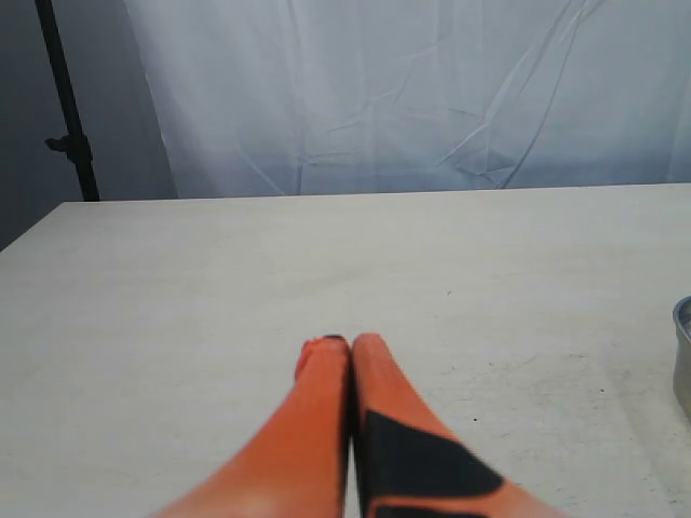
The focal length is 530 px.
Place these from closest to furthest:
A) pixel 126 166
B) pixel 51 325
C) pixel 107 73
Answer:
1. pixel 51 325
2. pixel 107 73
3. pixel 126 166

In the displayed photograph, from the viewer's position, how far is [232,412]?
1.235 ft

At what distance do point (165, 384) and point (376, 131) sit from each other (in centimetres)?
43.6

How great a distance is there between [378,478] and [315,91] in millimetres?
662

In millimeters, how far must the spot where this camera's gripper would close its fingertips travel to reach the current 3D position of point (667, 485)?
287

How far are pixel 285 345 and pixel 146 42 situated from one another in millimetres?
459

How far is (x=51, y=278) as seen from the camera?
553 mm

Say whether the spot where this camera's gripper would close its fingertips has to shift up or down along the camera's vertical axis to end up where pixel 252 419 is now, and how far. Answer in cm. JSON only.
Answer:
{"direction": "down", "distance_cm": 9.6}

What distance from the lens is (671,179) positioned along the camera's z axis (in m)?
0.726

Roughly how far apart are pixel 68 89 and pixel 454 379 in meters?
0.599

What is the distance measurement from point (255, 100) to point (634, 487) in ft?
1.912

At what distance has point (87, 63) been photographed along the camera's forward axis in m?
0.696

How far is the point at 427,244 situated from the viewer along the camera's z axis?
0.570 m

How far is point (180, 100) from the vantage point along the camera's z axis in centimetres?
71.2

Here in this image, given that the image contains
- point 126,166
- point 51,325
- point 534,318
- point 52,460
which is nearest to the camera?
point 52,460

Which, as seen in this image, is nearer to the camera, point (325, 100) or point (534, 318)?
point (534, 318)

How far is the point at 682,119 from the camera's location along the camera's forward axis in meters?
0.686

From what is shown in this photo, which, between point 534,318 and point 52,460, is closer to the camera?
point 52,460

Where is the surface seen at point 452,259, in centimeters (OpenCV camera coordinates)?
(11.1, 2.5, 53.9)

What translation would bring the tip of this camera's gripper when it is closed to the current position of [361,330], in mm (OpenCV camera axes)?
(13, 49, 328)

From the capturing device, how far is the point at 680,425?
0.344 m

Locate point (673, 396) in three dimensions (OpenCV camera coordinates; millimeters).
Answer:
(225, 110, 366)

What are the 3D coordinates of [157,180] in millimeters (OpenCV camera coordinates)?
(-270, -78, 772)

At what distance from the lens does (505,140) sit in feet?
2.329

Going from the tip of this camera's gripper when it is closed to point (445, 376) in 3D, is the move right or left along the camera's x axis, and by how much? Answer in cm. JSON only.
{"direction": "right", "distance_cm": 7.4}

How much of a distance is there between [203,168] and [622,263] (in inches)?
21.26

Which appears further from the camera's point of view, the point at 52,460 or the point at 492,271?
the point at 492,271
